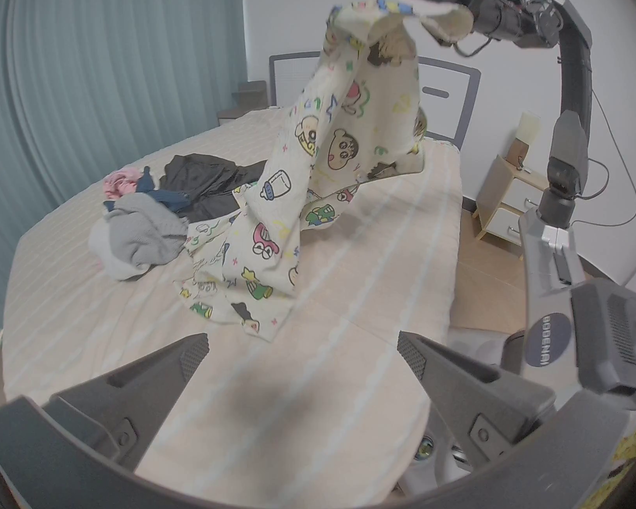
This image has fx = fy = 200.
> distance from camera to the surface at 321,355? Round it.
0.27 metres
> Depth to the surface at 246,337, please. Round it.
0.28 metres
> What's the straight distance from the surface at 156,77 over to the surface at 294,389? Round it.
1.75 metres
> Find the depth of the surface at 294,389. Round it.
0.23 metres
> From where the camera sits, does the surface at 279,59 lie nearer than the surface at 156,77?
no
